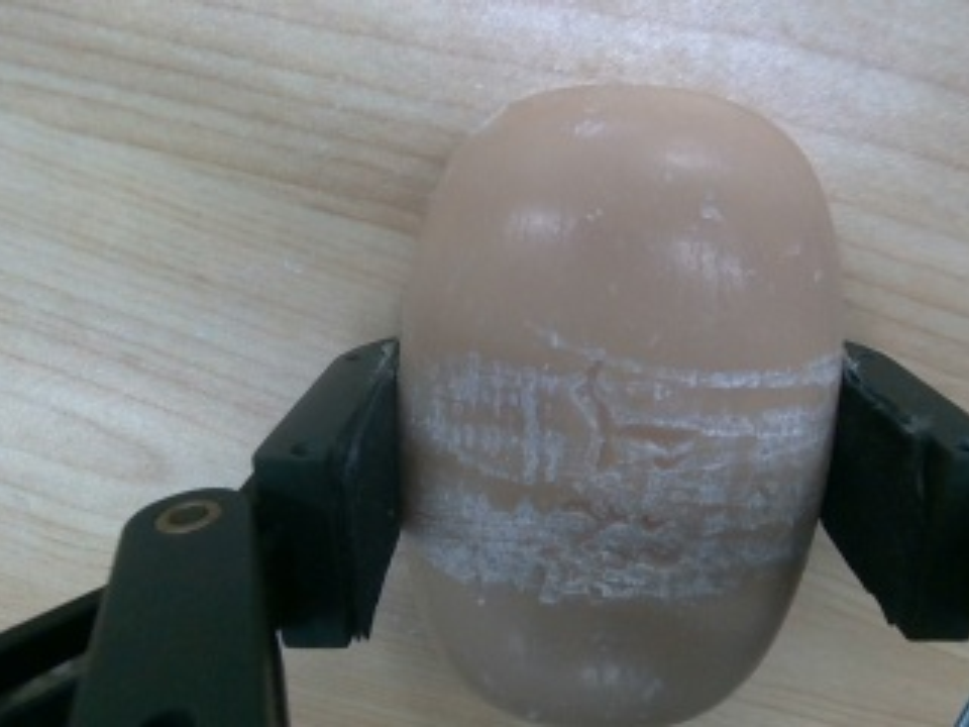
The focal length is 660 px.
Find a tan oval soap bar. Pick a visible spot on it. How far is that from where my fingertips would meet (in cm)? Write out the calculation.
Where the fingertips would meet: at (620, 401), depth ≈ 11.2 cm
Tan oval soap bar: at (619, 340), depth ≈ 6.4 cm
Ahead = object depth − fingertip depth = 6.4 − 11.2 = -4.8 cm
Right of the fingertips ≈ -0.4 cm
Down from the fingertips ≈ -0.9 cm
Distance = √(ahead² + right² + down²) = √((-4.8)² + (-0.4)² + (-0.9)²) = 4.9 cm
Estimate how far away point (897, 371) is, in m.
0.082
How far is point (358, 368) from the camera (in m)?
0.081
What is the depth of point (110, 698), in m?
0.045
